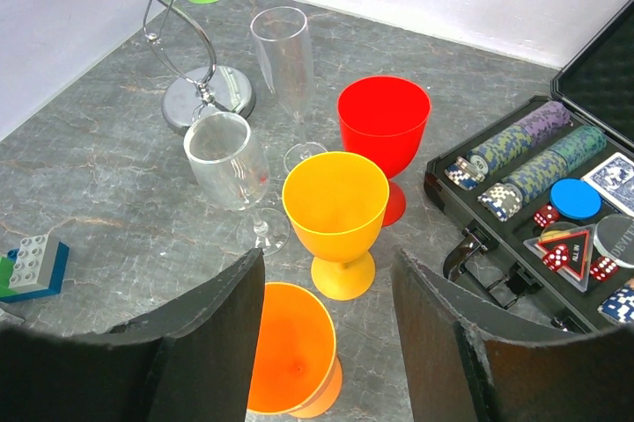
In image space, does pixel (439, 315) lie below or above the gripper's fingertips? Below
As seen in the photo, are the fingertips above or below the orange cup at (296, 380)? Above
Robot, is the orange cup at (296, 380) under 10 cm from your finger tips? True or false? False
